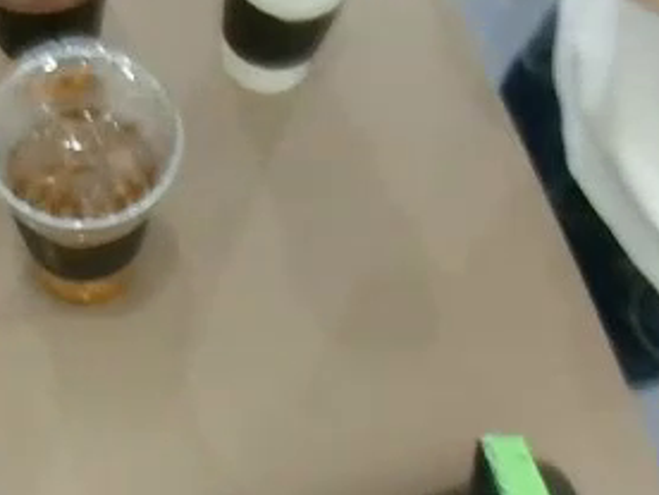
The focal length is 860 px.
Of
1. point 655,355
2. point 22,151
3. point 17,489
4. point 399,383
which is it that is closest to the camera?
point 22,151

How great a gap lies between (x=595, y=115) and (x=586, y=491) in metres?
0.265

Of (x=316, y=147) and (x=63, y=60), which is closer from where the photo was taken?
(x=63, y=60)

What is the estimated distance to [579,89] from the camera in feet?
2.055

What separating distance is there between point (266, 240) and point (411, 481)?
16.9 cm

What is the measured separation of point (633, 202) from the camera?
23.66 inches

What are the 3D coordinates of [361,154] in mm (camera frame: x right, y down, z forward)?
(22, -61, 570)

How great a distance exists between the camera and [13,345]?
0.463 meters

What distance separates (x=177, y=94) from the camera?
1.825 ft

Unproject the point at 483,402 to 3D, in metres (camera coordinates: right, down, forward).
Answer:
(0.095, 0.095, 0.519)

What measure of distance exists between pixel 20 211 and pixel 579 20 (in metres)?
0.455

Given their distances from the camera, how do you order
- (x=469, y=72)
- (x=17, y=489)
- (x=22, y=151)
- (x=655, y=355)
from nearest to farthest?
(x=22, y=151), (x=17, y=489), (x=469, y=72), (x=655, y=355)

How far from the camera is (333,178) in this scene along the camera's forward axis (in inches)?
21.97

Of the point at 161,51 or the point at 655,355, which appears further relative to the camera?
the point at 655,355

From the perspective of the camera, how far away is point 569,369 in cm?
54.2

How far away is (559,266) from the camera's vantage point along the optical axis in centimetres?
57.2

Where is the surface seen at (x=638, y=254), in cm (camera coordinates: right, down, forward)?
(23.3, 0.6, 62.5)

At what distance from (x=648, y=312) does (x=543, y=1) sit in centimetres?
143.1

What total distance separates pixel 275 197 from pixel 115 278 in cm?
12.8

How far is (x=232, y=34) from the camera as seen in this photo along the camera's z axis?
0.535 meters

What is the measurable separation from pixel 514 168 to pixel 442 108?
65 millimetres

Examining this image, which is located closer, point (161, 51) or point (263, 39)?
point (263, 39)

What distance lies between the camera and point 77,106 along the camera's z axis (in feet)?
1.168
